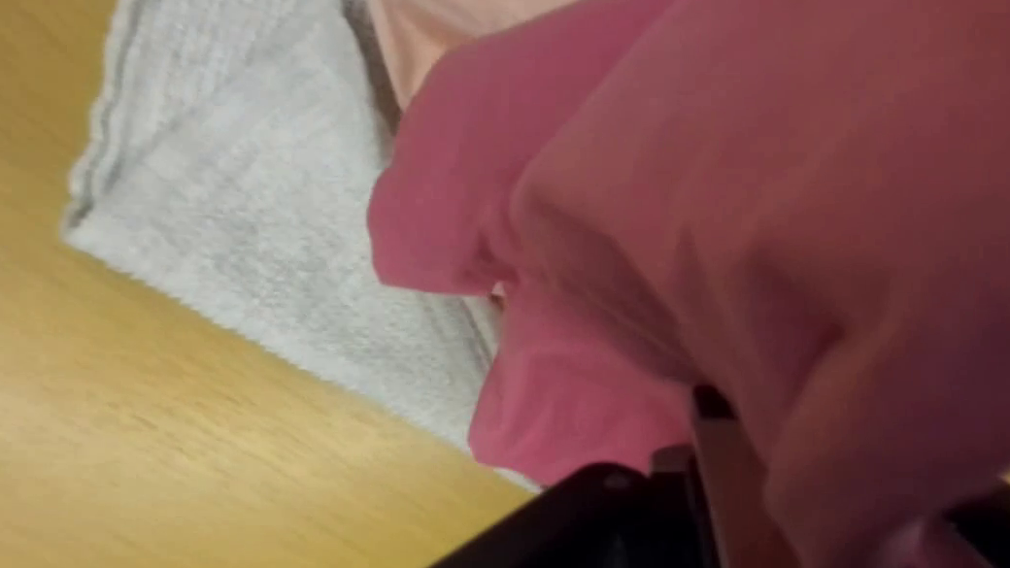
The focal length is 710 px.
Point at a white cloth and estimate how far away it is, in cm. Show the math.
Location: (228, 167)
Edge pixels: (237, 330), (376, 52)
Apparent span = √((376 - 237)² + (330 - 52)²) = 311 px
Physical span ≈ 11.4 cm
Depth = focal length × physical span / apparent span = 710 × 11.4 / 311 = 26.0 cm
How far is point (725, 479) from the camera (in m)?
0.117
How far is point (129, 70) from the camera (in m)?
0.241
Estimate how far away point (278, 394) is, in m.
0.289
